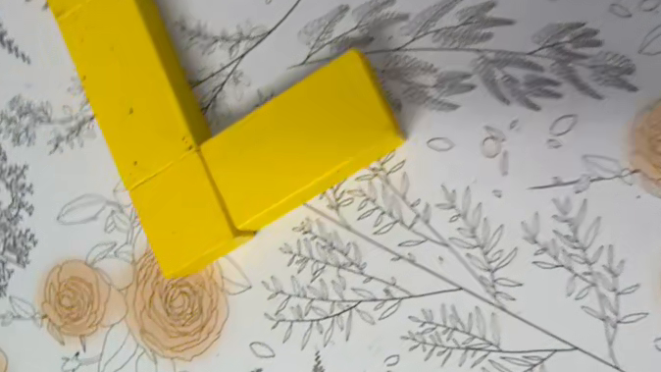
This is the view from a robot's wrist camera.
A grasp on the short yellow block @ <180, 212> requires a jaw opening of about 1 in.
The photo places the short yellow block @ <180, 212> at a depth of 9 in.
